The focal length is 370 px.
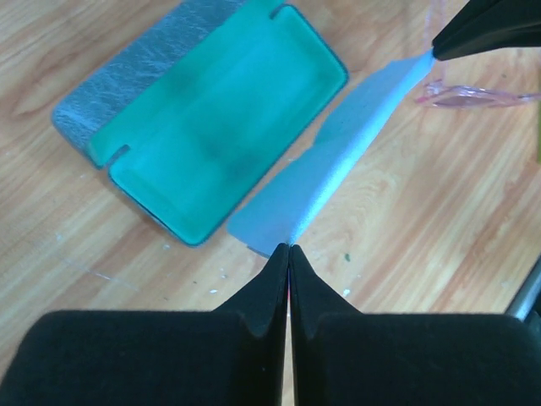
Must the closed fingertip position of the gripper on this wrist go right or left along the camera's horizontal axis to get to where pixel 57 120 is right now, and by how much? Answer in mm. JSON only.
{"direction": "left", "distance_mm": 83}

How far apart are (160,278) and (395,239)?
6.84 inches

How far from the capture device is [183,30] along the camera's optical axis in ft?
0.485

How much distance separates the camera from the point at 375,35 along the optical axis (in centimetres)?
28.1

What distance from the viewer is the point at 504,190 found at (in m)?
0.322

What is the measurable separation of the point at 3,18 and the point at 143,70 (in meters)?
0.119

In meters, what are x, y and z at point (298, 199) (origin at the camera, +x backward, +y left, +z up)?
(-0.165, -0.013, 0.002)

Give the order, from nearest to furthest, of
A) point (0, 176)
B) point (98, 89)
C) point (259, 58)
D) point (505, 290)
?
point (98, 89) → point (0, 176) → point (259, 58) → point (505, 290)

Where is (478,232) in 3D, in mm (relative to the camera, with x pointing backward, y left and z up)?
(-310, -183, -26)

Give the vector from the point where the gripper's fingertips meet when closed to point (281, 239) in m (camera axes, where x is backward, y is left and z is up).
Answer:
(-0.006, 0.002, 0.004)

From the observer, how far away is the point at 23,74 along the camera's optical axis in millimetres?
201

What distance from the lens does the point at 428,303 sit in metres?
0.287

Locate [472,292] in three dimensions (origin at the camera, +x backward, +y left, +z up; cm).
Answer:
(-30.4, -17.4, -7.7)

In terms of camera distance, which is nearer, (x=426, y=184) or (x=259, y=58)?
(x=259, y=58)

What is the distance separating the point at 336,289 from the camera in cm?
26.0

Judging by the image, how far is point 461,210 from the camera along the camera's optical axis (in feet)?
0.996

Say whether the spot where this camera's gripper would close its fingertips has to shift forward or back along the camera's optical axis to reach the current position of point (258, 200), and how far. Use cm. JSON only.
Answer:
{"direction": "forward", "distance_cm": 4.9}

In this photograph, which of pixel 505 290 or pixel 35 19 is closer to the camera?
pixel 35 19

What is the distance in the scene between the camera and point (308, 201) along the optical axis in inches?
6.19

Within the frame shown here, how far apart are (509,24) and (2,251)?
0.824ft

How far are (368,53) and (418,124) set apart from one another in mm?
69

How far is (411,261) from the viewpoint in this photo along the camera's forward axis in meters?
0.284

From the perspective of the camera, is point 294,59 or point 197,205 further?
point 294,59

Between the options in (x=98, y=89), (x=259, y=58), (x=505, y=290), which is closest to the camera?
(x=98, y=89)

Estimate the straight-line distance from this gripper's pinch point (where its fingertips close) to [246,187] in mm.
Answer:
91

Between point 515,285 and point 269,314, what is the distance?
0.337 m

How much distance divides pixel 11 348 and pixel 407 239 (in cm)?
26.4
